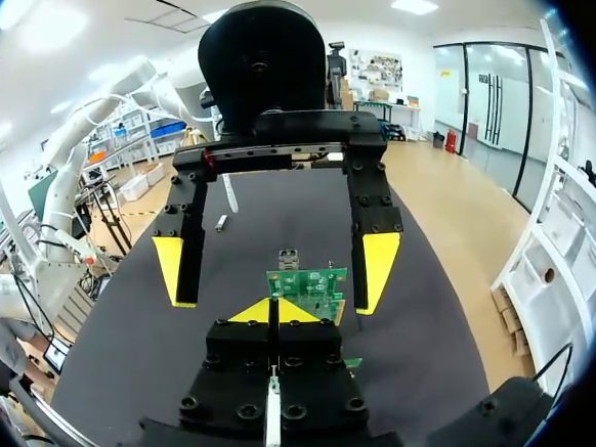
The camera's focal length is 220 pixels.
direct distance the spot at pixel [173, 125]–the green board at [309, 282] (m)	4.81
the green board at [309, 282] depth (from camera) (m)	0.18
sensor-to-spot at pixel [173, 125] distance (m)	3.65
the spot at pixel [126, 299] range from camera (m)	0.30
